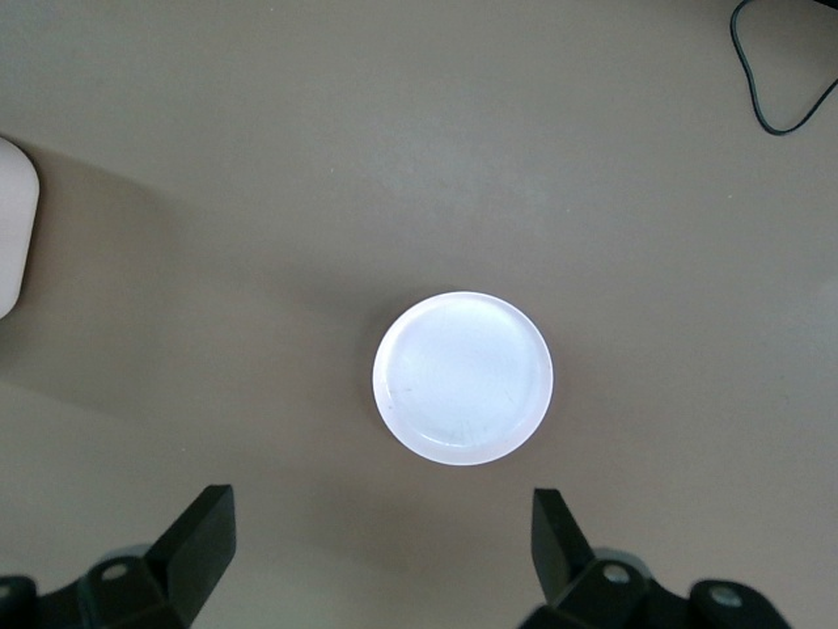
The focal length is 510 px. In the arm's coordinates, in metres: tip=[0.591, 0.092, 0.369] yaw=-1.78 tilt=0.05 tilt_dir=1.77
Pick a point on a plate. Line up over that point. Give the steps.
Plate: pixel (464, 366)
Going straight down, the gripper lands at: (424, 327)
Offset right in the image ≈ 0.041 m
Offset up in the image ≈ -0.041 m
Image right, in the arm's axes = (cos(yaw), sin(yaw)) = (cos(-1.78), sin(-1.78)) = (-0.208, -0.978)
Image up, in the arm's axes = (-sin(yaw), cos(yaw)) = (0.978, -0.208)
Move = offset right · image right + offset up · image up = 0.041 · (-0.208, -0.978) + (-0.041) · (0.978, -0.208) = (-0.049, -0.032) m
Target = tip + move = (0.591, 0.092) + (-0.049, -0.032) = (0.542, 0.060) m
Length of the move = √((-0.049)² + (-0.032)²) = 0.059 m
Lined up before the move (within 0.02 m)? 0.059 ≥ 0.02, so no
